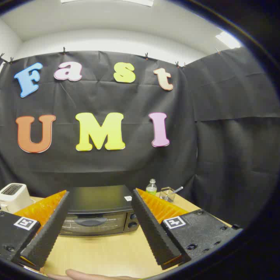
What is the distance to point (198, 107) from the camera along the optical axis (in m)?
1.17

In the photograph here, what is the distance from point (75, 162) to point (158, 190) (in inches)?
27.14

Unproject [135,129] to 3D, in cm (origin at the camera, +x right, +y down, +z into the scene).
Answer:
(-3.1, -8.7, 95.0)

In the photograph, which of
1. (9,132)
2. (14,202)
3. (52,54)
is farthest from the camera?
(52,54)

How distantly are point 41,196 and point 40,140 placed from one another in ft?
1.49

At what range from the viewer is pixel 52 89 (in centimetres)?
70.6

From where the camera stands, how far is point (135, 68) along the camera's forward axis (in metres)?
1.07

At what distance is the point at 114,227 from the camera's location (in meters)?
0.34

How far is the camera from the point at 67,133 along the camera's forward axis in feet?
2.40

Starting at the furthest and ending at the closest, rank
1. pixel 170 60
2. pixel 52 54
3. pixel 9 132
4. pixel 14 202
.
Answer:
pixel 170 60, pixel 52 54, pixel 9 132, pixel 14 202

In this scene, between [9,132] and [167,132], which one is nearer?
[9,132]

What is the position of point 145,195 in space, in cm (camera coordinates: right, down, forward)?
(1.0, 6.9, 12.9)

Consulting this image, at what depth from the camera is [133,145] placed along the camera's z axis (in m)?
0.92

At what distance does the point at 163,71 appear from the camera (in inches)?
46.39

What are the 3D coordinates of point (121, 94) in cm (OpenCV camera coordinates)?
(-12.5, -41.8, 96.3)

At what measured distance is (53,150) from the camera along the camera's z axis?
0.67 metres

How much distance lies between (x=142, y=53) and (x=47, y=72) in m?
1.04

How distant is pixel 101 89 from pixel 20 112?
25.64 inches

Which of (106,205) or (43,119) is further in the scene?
(43,119)

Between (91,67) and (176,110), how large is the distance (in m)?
0.86

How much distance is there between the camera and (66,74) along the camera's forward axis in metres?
0.77

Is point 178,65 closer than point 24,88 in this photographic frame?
No

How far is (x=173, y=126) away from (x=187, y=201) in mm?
693
